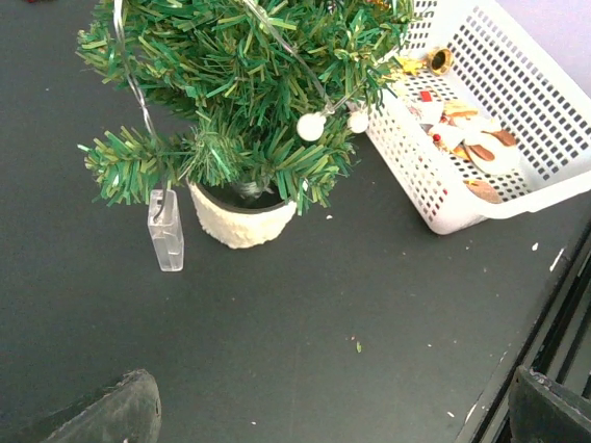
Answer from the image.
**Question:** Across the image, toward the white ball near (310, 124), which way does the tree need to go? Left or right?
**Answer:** right

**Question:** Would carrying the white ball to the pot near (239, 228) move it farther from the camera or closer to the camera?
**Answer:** farther

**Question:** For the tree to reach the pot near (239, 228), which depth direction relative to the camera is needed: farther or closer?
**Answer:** farther

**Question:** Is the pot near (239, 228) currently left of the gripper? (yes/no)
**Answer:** yes

